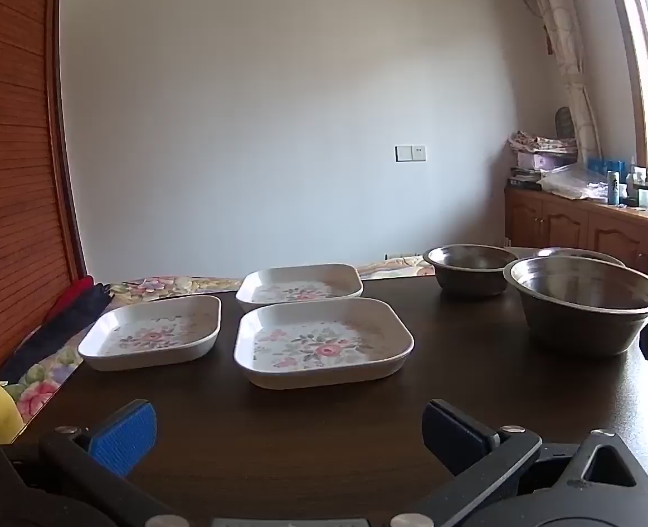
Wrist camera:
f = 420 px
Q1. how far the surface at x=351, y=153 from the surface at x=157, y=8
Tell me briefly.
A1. Best guess: 1.41 meters.

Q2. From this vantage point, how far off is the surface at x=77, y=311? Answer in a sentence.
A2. Its depth is about 1.05 meters.

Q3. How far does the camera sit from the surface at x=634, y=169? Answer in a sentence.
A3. The camera is 1.54 meters from the surface at x=634, y=169.

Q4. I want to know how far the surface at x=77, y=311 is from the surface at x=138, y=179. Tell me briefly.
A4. Roughly 1.27 meters.

